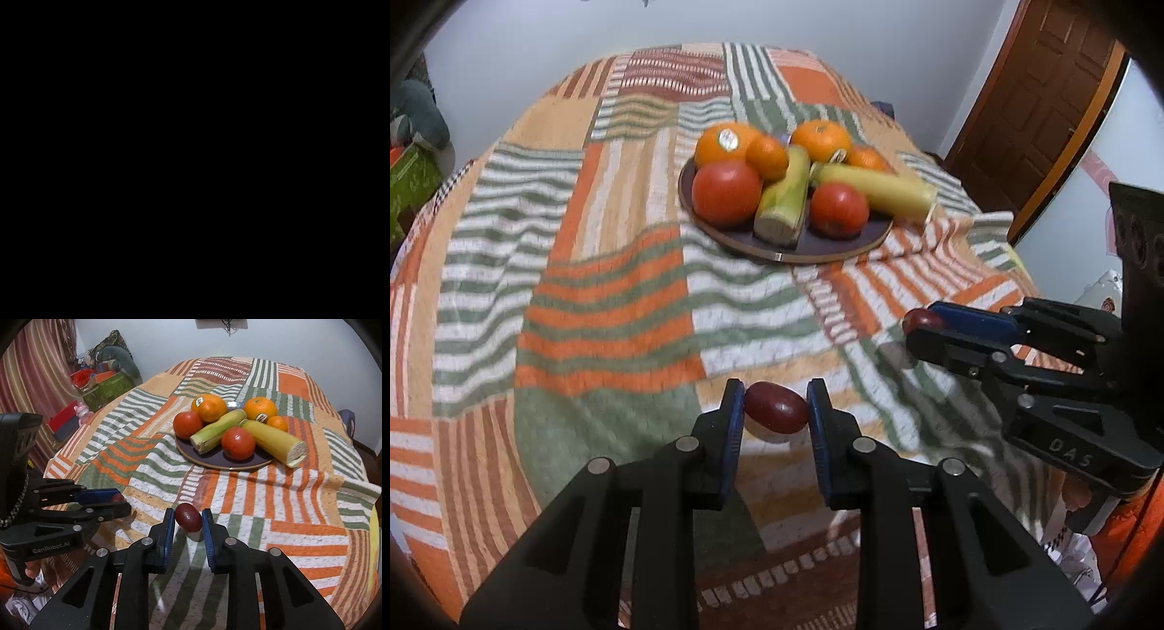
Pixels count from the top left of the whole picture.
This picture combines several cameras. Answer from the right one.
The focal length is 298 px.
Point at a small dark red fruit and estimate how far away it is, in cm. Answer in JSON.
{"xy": [777, 407], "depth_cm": 11.4}
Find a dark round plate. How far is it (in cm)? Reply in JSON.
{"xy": [826, 247], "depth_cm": 21.2}
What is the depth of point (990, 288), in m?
0.228
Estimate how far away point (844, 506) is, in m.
0.067
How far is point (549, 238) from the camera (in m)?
0.193
